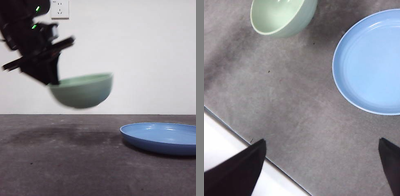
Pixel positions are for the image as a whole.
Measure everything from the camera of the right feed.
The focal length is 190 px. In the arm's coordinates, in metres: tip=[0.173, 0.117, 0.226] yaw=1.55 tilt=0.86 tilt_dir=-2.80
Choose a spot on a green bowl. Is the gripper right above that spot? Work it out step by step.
Green bowl: pixel (282, 17)
Where the gripper would land: (371, 167)
Offset right in the image ~ -0.138 m
Offset up in the image ~ 0.284 m
Image right, in the arm's axes = (cos(yaw), sin(yaw)) = (cos(1.55), sin(1.55)) = (0.021, 1.000)
Image up, in the arm's axes = (-sin(yaw), cos(yaw)) = (-1.000, 0.021)
Move = offset right * image right + offset up * image up = -0.138 * (0.021, 1.000) + 0.284 * (-1.000, 0.021) = (-0.287, -0.132) m
New position = tip + move = (0.173, 0.117) + (-0.287, -0.132) = (-0.114, -0.015) m
Length of the move = sqrt((-0.287)**2 + (-0.132)**2) = 0.316 m
Lined up (within 0.02 m)? 0.316 >= 0.02, so no
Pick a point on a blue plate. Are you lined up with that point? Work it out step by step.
Blue plate: pixel (394, 60)
Where the gripper would land: (371, 167)
Offset right in the image ~ 0.059 m
Offset up in the image ~ 0.179 m
Image right, in the arm's axes = (cos(yaw), sin(yaw)) = (cos(1.55), sin(1.55)) = (0.021, 1.000)
Image up, in the arm's axes = (-sin(yaw), cos(yaw)) = (-1.000, 0.021)
Move = offset right * image right + offset up * image up = 0.059 * (0.021, 1.000) + 0.179 * (-1.000, 0.021) = (-0.178, 0.063) m
New position = tip + move = (0.173, 0.117) + (-0.178, 0.063) = (-0.005, 0.180) m
Length of the move = sqrt((-0.178)**2 + 0.063**2) = 0.189 m
Lined up (within 0.02 m)? 0.189 >= 0.02, so no
